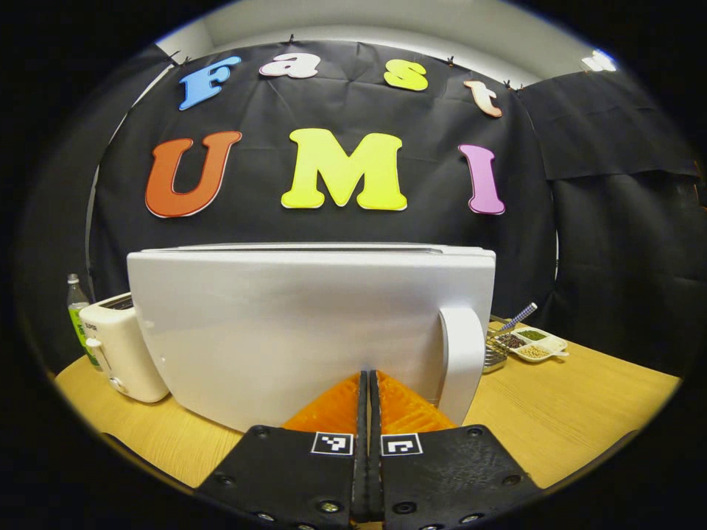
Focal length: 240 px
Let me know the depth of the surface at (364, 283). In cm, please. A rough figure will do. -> Approximately 14 cm.
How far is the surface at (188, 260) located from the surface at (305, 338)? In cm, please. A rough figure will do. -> Close to 10 cm.
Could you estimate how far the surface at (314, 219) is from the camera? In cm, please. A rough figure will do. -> Estimated at 59 cm.
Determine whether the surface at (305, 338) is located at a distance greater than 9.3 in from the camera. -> no
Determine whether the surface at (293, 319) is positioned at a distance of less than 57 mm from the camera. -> no
